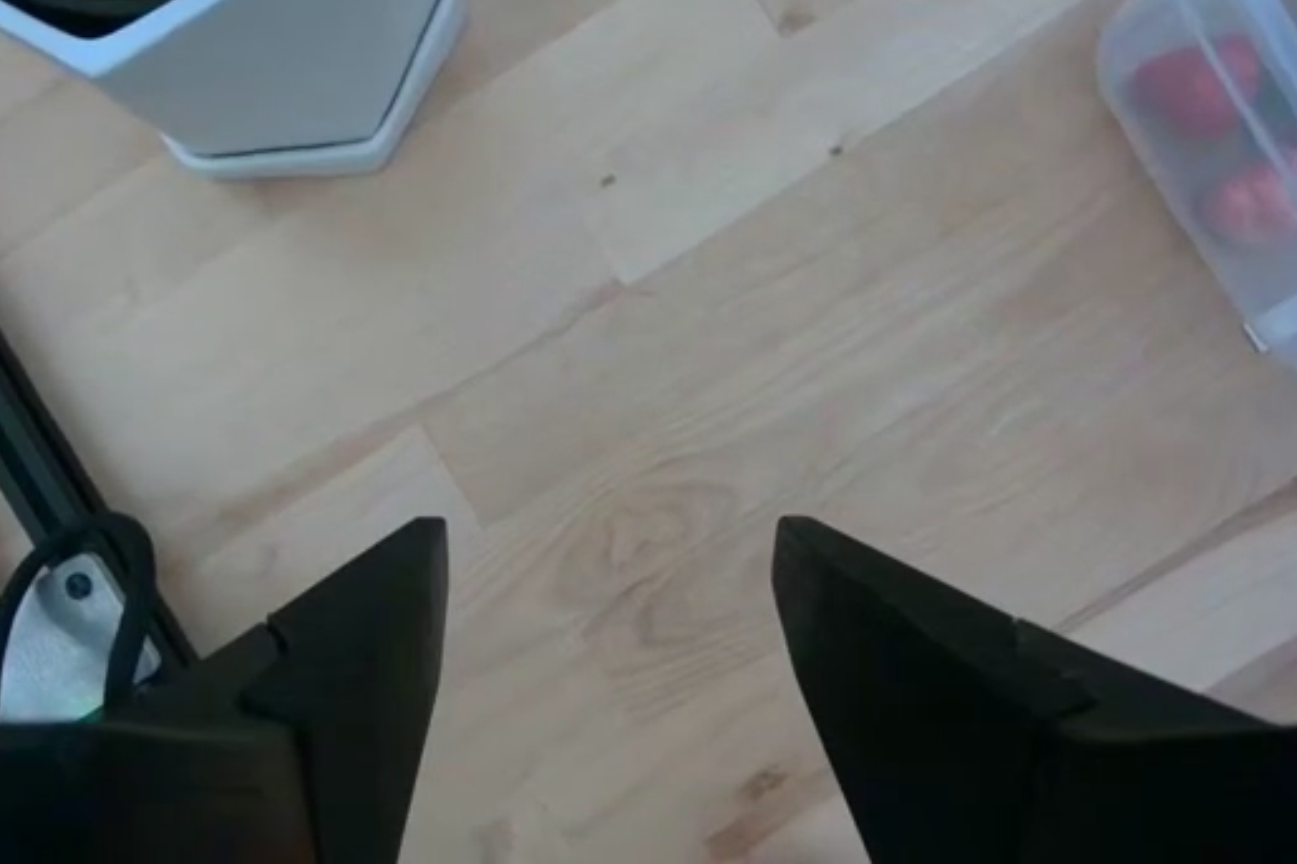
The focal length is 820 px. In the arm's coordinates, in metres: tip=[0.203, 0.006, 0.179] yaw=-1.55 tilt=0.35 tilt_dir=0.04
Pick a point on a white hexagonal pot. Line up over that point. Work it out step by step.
White hexagonal pot: at (275, 69)
Spot straight below the gripper: (577, 471)
Error right in the image ≈ -0.083 m
Error up in the image ≈ 0.113 m
Image right, in the arm's axes = (cos(yaw), sin(yaw)) = (cos(-1.55), sin(-1.55)) = (0.021, -1.000)
Image up, in the arm's axes = (-sin(yaw), cos(yaw)) = (1.000, 0.021)
Move = error right × image right + error up × image up = -0.083 × (0.021, -1.000) + 0.113 × (1.000, 0.021) = (0.111, 0.085) m
New position = tip + move = (0.203, 0.006) + (0.111, 0.085) = (0.314, 0.091) m
Distance to move = √(0.111² + 0.085²) = 0.140 m
Lined up before the move (within 0.02 m)? 0.140 ≥ 0.02, so no
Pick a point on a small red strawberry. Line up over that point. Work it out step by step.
Small red strawberry: at (1182, 91)
Spot straight below the gripper: (577, 471)
Error right in the image ≈ 0.189 m
Error up in the image ≈ 0.120 m
Image right, in the arm's axes = (cos(yaw), sin(yaw)) = (cos(-1.55), sin(-1.55)) = (0.021, -1.000)
Image up, in the arm's axes = (-sin(yaw), cos(yaw)) = (1.000, 0.021)
Move = error right × image right + error up × image up = 0.189 × (0.021, -1.000) + 0.120 × (1.000, 0.021) = (0.124, -0.186) m
New position = tip + move = (0.203, 0.006) + (0.124, -0.186) = (0.327, -0.180) m
Distance to move = √(0.124² + (-0.186)²) = 0.224 m
Lined up before the move (within 0.02 m)? 0.224 ≥ 0.02, so no
